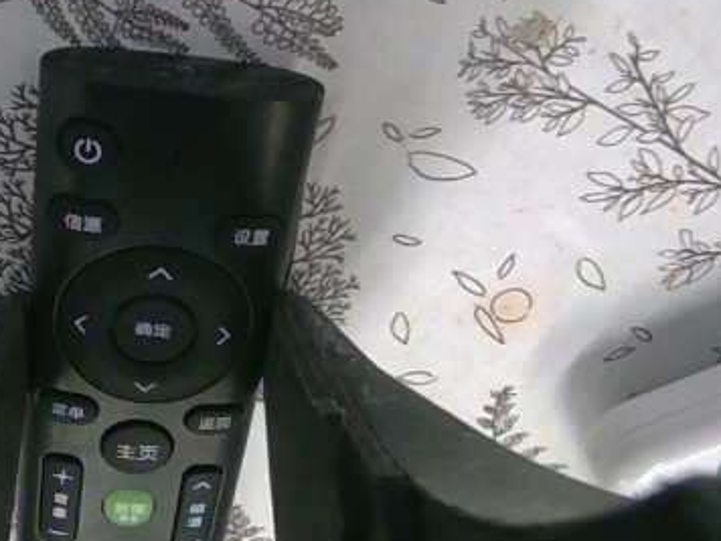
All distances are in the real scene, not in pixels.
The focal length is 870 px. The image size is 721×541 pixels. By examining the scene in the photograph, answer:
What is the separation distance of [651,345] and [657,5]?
0.064 meters

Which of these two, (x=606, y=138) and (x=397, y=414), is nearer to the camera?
(x=397, y=414)

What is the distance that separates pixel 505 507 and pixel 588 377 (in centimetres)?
11.1

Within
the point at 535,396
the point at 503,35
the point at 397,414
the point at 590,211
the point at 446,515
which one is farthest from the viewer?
the point at 535,396

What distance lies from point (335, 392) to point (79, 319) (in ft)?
0.152

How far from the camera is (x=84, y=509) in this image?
0.483 feet

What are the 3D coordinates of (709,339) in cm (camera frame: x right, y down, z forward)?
(6.1, 1.2, 17.4)

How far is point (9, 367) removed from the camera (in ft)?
0.376

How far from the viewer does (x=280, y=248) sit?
13.2 cm

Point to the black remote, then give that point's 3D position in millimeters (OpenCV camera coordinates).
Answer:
(158,300), at (-30, 5, 129)

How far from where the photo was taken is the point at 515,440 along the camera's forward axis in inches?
7.11

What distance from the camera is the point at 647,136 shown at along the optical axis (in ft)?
0.484

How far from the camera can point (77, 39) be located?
0.389 ft

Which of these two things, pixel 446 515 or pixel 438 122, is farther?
pixel 438 122

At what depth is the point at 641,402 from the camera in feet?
0.542

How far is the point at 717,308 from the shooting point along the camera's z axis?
0.170 meters

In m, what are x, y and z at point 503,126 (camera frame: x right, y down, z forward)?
(0.021, -0.022, 0.141)

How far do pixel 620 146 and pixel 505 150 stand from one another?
0.060 ft
